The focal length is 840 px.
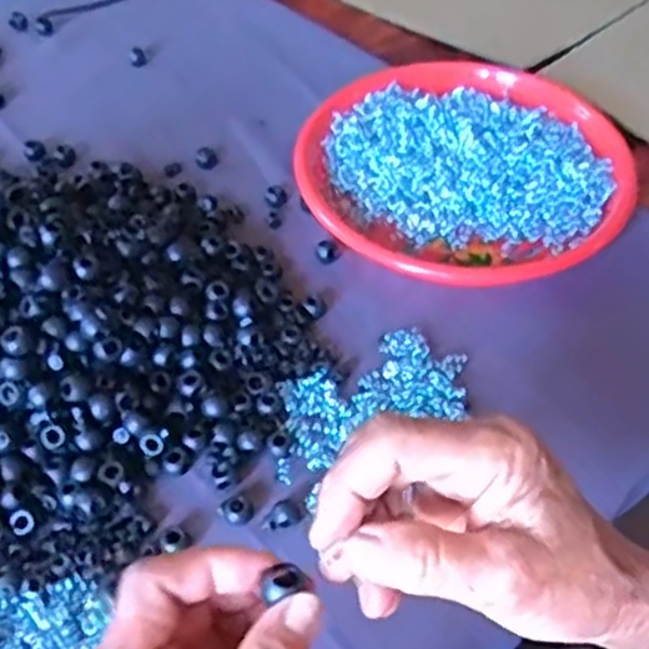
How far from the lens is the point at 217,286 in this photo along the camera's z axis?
0.518 meters

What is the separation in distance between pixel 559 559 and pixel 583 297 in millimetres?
306

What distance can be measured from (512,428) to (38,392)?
0.902ft

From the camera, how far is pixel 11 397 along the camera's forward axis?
45.1 cm

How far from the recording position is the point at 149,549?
0.432m

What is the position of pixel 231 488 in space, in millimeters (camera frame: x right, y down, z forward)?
(-49, 88, 454)

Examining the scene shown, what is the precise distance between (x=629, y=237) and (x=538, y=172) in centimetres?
8.0

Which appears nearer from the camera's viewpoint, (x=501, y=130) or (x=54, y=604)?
(x=54, y=604)

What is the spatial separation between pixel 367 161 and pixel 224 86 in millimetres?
170

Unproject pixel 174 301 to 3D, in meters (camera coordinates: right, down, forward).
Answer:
(-0.088, -0.013, 0.501)

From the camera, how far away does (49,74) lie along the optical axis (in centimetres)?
73.0

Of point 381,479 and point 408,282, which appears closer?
point 381,479

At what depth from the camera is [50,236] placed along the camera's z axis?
487 mm

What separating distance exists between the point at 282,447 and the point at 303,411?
2.9 cm

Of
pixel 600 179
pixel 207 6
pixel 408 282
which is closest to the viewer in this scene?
pixel 408 282

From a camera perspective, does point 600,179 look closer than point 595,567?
No

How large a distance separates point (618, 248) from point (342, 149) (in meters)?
0.214

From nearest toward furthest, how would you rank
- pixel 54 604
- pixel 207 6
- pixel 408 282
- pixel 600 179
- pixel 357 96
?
1. pixel 54 604
2. pixel 408 282
3. pixel 600 179
4. pixel 357 96
5. pixel 207 6

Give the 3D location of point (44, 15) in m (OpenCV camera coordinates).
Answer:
(-0.250, -0.277, 0.781)

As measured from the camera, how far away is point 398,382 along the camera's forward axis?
0.497 meters

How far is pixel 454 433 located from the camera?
0.896 feet

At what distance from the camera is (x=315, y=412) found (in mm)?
488

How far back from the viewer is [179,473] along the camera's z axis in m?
0.464
